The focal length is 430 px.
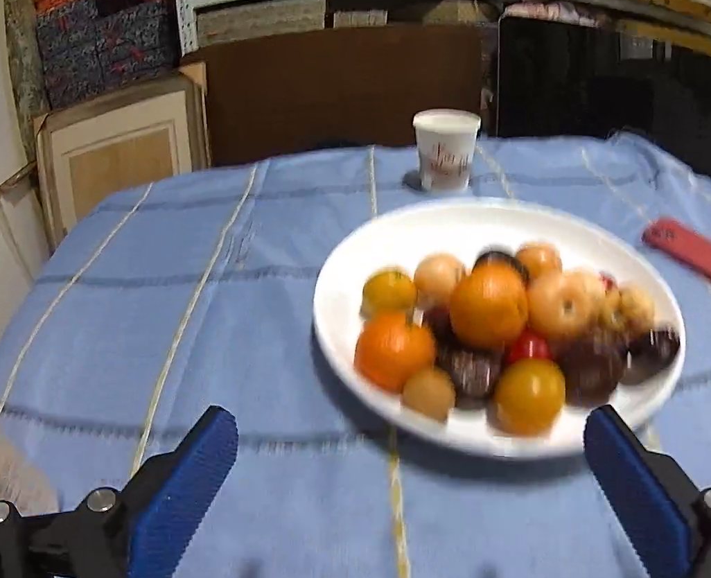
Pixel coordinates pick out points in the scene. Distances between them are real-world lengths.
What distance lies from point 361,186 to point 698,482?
0.446m

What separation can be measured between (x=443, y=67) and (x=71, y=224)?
4.200 feet

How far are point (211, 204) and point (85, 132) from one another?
99.0 centimetres

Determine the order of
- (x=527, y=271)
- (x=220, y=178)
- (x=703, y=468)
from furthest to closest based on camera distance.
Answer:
(x=220, y=178) → (x=527, y=271) → (x=703, y=468)

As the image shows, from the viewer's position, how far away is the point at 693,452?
0.605ft

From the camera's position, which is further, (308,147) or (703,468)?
(308,147)

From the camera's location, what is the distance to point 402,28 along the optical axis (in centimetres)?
106.2

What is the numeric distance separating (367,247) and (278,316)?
8.7cm

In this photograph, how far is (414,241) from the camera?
35.1cm

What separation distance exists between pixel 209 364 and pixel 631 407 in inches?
10.73

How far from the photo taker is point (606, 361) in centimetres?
19.9

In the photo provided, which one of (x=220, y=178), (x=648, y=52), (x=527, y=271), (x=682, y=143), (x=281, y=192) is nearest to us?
(x=527, y=271)

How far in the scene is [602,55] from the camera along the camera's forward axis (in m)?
0.993

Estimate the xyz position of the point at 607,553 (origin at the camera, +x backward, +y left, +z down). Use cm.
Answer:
(-15.4, -12.0, 13.3)

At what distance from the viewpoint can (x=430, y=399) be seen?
0.206 metres

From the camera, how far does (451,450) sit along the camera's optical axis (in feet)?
0.716

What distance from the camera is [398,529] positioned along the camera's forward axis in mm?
186

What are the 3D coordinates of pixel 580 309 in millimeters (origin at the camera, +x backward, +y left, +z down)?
(-225, -131, 12)

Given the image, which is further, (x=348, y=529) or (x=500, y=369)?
(x=500, y=369)

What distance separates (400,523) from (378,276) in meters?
0.154

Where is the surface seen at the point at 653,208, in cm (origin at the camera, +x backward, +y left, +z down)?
(-41.7, -35.6, -10.0)

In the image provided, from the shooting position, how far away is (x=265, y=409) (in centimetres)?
25.1
